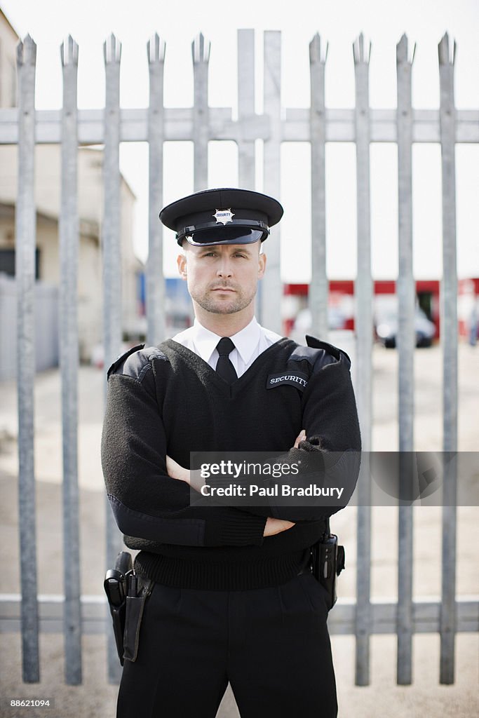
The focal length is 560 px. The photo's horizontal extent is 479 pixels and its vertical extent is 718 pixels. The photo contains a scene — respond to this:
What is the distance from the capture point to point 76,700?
2746 mm

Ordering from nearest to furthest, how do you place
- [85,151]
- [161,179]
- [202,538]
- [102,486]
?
[202,538] < [161,179] < [102,486] < [85,151]

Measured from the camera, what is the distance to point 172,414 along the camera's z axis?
1.87 meters

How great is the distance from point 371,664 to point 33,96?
339 centimetres

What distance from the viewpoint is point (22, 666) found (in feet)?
9.23

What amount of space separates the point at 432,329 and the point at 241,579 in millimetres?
25798

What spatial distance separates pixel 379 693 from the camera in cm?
282

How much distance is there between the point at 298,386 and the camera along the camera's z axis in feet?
6.15

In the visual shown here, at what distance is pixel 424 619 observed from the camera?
108 inches

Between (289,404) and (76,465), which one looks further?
(76,465)

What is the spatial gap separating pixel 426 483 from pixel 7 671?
2.36 m

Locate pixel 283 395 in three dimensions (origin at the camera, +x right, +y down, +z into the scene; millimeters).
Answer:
(147, 123, 1876)

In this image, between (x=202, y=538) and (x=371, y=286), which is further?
(x=371, y=286)

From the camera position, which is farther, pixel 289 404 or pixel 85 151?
pixel 85 151

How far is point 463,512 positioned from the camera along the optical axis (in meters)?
5.61

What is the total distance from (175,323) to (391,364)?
7960 mm

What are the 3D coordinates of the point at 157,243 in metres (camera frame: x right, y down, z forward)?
(-0.38, -0.53, 2.59)

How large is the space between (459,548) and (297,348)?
11.1 ft

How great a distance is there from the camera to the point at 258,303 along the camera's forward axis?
266 cm

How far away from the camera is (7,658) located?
10.1 ft

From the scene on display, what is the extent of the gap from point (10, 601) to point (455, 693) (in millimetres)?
2254

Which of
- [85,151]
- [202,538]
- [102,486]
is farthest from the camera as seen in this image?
[85,151]

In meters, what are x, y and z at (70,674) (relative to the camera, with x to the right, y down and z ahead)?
(-0.82, 1.54, 2.73)
